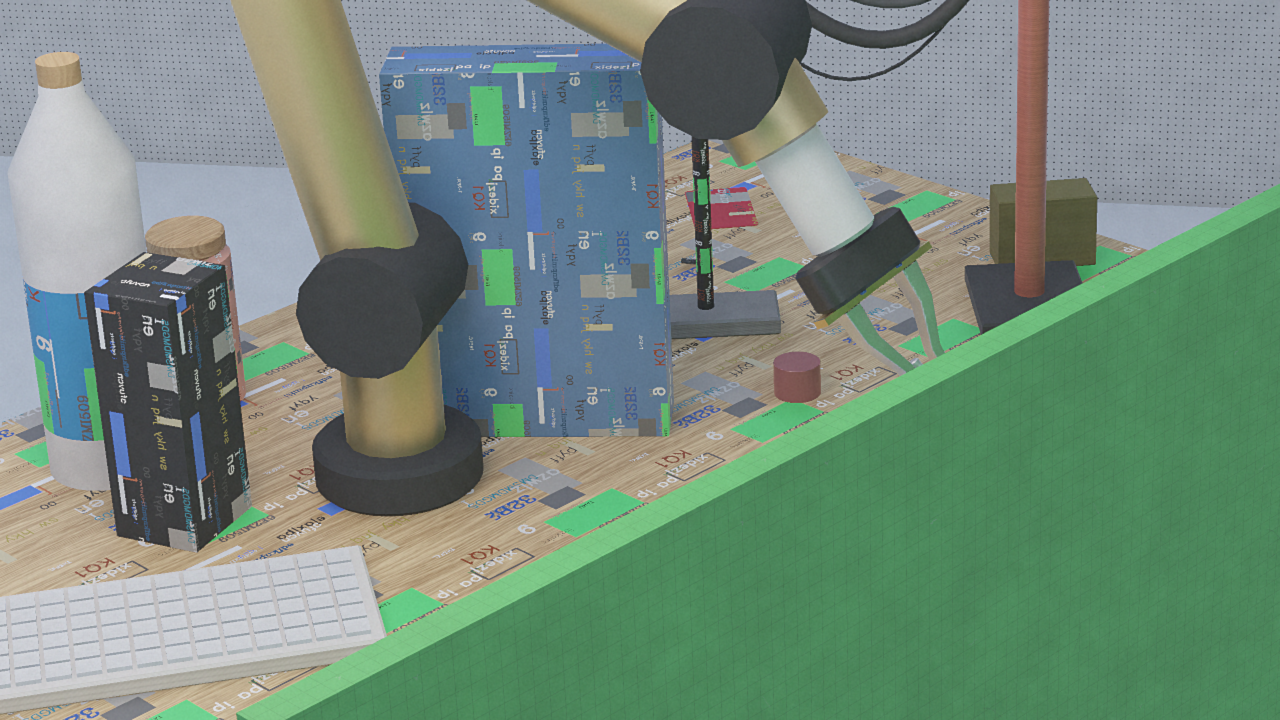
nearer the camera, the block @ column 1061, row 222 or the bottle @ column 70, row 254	the bottle
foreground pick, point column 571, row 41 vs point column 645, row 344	point column 645, row 344
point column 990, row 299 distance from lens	2.33 metres
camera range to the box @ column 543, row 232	2.11 metres
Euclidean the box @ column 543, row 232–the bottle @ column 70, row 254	0.33 metres
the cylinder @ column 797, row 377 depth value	2.21 metres
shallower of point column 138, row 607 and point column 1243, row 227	point column 1243, row 227
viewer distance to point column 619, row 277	2.12 metres
